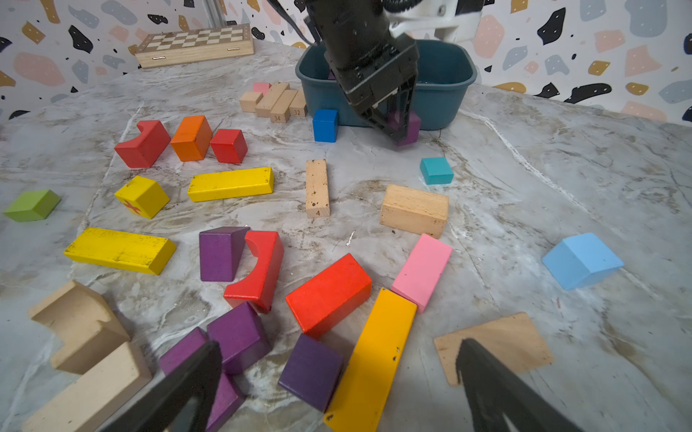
Question: If a zoomed-in crop is centered on the purple cube at (308, 378) and I want it on the teal cube at (436, 168) instead, which way do I slide the crop, right or left?
Answer: right

Question: If the lens is focused on the purple cube at (308, 378), should I tell the photographer to turn the focus farther or nearer to sharpen the teal cube at (436, 168)?
Answer: farther

Question: If the purple brick at (222, 242) and the light blue cube at (580, 261) traded places in a tray, with the purple brick at (222, 242) moving to where the light blue cube at (580, 261) is, which way in the image would the purple brick at (222, 242) move, right or left?
Answer: right

Question: If a caption for this image read 'the light blue cube at (580, 261) is on the right, the purple cube at (308, 378) is on the left', would the caption contain an error?
Answer: no

Question: If the wrist camera were remounted upside down, on which side of the gripper would the purple brick at (222, 242) show up in its photos, right or left?
Answer: right

